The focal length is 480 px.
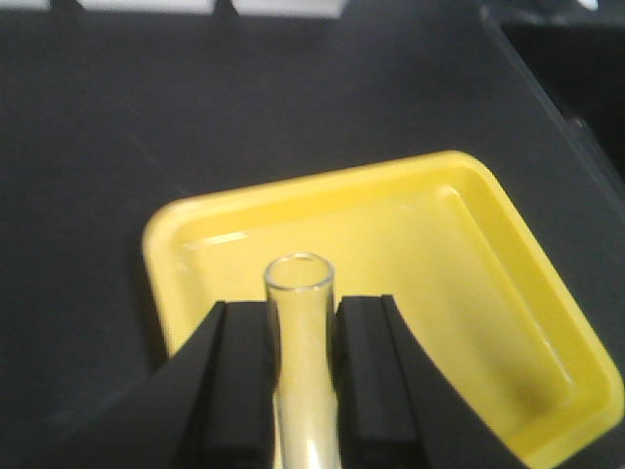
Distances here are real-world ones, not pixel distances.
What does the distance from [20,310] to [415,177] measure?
340 millimetres

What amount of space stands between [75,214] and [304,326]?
30.3 cm

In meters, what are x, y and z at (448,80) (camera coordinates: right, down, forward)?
(0.180, -0.166, 0.607)

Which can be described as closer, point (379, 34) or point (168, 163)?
point (168, 163)

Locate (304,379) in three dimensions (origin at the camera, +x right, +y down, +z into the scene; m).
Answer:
(0.000, 0.037, 0.107)

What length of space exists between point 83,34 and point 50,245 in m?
0.223

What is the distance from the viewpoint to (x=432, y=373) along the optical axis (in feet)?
0.279

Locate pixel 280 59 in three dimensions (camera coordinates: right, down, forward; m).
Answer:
(-0.026, -0.168, 0.524)

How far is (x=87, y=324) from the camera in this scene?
0.321 meters

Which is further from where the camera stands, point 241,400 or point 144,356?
point 144,356

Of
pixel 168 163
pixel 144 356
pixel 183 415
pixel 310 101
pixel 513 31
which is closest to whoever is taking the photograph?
pixel 183 415

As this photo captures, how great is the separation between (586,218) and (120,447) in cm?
60.1

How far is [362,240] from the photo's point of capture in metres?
0.428

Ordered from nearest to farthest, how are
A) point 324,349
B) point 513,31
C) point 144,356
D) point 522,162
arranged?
1. point 324,349
2. point 144,356
3. point 522,162
4. point 513,31

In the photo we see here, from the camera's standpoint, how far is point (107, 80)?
434 millimetres

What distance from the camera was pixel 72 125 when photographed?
15.66 inches

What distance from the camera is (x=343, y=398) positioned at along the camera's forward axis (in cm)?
8.7

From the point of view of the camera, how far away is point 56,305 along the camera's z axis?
322mm

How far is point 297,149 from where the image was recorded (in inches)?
18.15

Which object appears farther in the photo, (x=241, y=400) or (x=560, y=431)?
(x=560, y=431)

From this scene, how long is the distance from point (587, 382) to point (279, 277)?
38.9cm

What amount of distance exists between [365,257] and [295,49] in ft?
0.859

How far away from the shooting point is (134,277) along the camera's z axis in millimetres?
346
